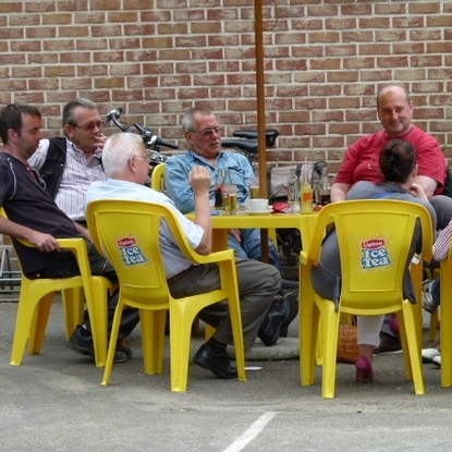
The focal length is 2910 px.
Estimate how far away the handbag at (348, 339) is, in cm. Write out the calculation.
Endpoints: (350, 315), (346, 363)
Physical span ≈ 23.3 cm
Apparent span = √((350 - 346)² + (363 - 315)²) = 48 px
Depth = focal length · physical span / apparent span = 2910 · 23.3 / 48 = 1412.6 cm
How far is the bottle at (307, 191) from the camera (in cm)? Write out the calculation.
Endpoints: (306, 163), (306, 213)
Physical span ≈ 22.7 cm
Apparent span = 213 - 163 = 50 px
Depth = focal length · physical span / apparent span = 2910 · 22.7 / 50 = 1321.1 cm
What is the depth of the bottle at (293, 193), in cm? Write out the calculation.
Endpoints: (292, 168), (294, 212)
Physical span ≈ 20.4 cm
Apparent span = √((294 - 292)² + (212 - 168)²) = 44 px
Depth = focal length · physical span / apparent span = 2910 · 20.4 / 44 = 1349.2 cm
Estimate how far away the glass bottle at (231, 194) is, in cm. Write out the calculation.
Endpoints: (229, 169), (231, 215)
Physical span ≈ 21.5 cm
Apparent span = √((231 - 229)² + (215 - 169)²) = 46 px
Depth = focal length · physical span / apparent span = 2910 · 21.5 / 46 = 1360.1 cm
